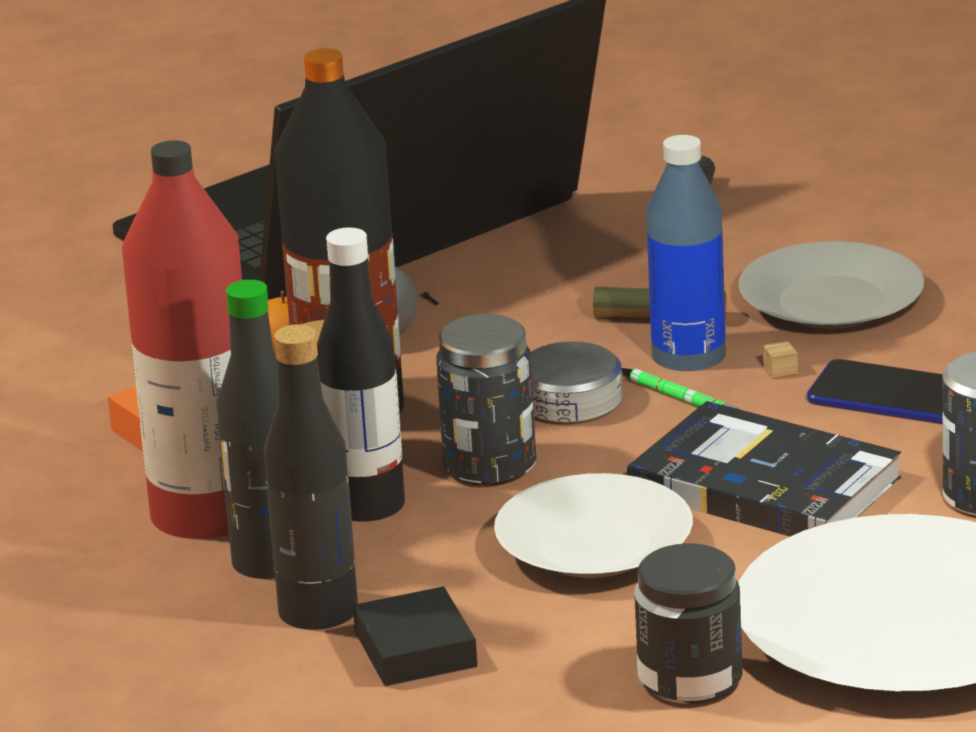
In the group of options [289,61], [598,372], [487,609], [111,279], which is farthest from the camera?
[289,61]

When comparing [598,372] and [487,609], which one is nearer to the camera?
[487,609]

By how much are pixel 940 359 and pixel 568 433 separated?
322 millimetres

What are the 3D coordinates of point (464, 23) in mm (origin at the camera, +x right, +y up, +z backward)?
(-24, 338, -3959)

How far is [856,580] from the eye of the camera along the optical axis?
9.766 ft

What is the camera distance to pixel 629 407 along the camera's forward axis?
3.240 m

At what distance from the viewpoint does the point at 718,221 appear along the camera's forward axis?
3245 mm

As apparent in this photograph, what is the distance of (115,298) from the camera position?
3463 millimetres

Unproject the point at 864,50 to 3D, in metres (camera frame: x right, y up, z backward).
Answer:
(0.362, 0.304, -3.851)

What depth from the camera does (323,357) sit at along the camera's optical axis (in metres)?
3.046

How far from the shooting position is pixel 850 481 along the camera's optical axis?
10.072ft

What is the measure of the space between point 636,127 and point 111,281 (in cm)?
53.9

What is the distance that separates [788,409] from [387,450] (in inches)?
13.84

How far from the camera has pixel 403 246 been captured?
3476 millimetres

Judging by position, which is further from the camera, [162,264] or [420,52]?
[420,52]

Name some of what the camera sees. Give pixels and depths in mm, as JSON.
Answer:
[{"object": "jar", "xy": [688, 623], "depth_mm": 2809}, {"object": "bottle", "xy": [686, 263], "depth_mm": 3244}]

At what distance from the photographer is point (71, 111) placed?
12.539 ft

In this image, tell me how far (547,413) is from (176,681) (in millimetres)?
454
